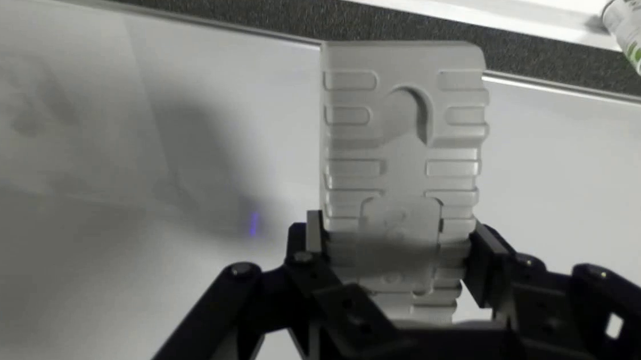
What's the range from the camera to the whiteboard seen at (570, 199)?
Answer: Approx. 22.4 in.
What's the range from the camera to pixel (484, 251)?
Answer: Approx. 5.4 in.
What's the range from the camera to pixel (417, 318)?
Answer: Approx. 6.2 in.
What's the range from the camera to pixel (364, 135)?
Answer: Approx. 5.5 in.
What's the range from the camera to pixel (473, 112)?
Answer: Approx. 5.4 in.
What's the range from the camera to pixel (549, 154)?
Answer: Approx. 22.8 in.
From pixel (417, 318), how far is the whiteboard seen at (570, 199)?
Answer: Approx. 20.1 in.
